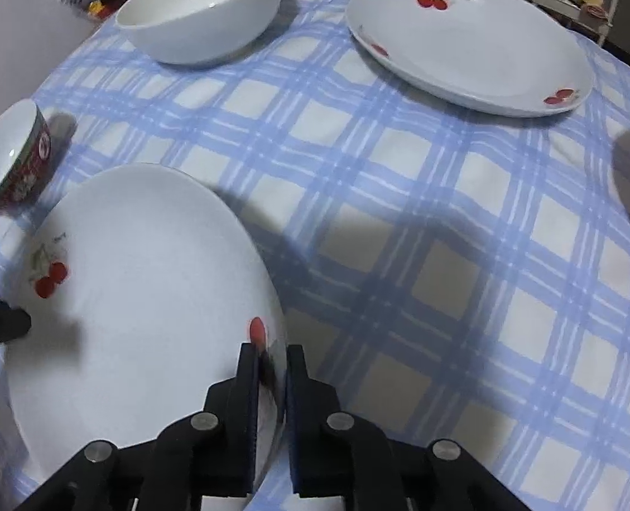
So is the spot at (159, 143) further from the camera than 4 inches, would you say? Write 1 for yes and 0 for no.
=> 1
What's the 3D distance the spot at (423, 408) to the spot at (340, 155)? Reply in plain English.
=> 5.3 inches
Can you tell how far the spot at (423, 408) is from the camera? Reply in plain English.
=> I'd estimate 5.4 inches.
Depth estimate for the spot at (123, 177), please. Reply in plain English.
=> I'd estimate 5.8 inches.
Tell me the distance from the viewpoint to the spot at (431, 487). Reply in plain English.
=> 2.4 inches.
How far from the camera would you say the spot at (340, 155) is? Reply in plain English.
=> 7.2 inches from the camera.
